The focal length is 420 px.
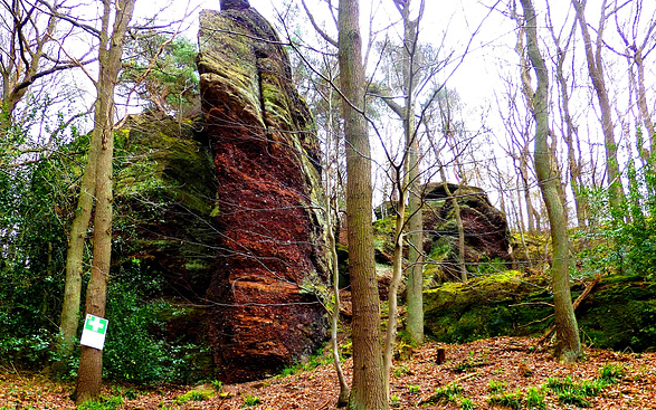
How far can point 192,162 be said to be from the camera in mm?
11549

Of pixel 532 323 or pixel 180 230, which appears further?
pixel 180 230

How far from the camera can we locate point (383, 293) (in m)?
13.8

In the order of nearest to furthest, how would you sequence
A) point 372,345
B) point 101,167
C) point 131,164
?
1. point 372,345
2. point 101,167
3. point 131,164

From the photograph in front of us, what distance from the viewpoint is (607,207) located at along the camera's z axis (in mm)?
8212

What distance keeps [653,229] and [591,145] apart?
23.5 feet

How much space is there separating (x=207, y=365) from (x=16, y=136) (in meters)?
6.12

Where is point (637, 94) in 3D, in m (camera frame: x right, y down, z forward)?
(10.19, -3.64, 13.69)

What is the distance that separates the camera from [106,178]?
820 centimetres

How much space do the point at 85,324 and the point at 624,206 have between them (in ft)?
31.3

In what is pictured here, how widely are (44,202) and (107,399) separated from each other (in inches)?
168

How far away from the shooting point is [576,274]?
8.82 m

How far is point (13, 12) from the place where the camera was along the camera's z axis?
8.53 m

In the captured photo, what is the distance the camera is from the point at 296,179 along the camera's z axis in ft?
35.6

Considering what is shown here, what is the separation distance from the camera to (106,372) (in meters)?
8.42

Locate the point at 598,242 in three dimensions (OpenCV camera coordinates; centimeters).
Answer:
(759, 106, 1172)

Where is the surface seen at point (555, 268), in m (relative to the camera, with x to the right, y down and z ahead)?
(3.78, 1.05, 6.92)

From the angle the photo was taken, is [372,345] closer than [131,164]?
Yes

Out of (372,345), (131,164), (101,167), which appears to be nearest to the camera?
(372,345)

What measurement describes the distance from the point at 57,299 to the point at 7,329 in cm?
117

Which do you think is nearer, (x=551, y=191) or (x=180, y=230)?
(x=551, y=191)

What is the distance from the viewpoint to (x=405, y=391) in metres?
6.59

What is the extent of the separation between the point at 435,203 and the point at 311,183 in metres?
7.29
